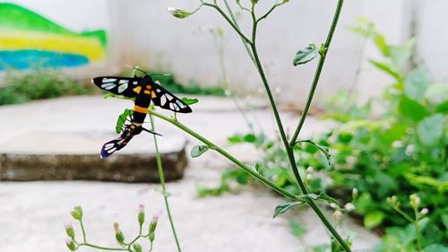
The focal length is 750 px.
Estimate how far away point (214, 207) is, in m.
0.61
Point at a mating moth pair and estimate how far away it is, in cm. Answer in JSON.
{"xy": [140, 107], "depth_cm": 25.8}
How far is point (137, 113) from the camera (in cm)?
25.8
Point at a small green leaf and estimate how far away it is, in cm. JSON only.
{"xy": [320, 148], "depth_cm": 27.5}
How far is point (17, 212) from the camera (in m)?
0.59
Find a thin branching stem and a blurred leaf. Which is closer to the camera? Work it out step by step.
Thin branching stem: at (226, 155), depth ≈ 26.8 cm
Blurred leaf: at (431, 130), depth ≈ 56.3 cm
Comparison: 26.8 < 56.3
Answer: thin branching stem
